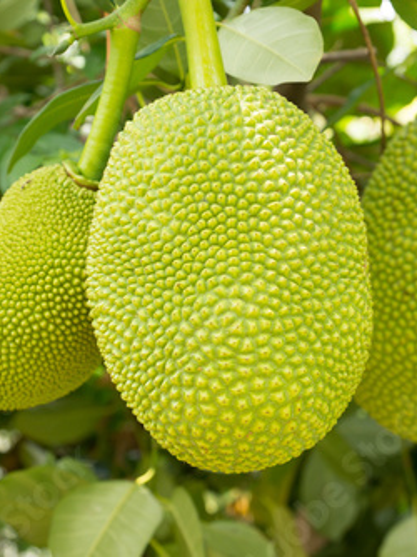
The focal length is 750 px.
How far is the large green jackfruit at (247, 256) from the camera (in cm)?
55.0
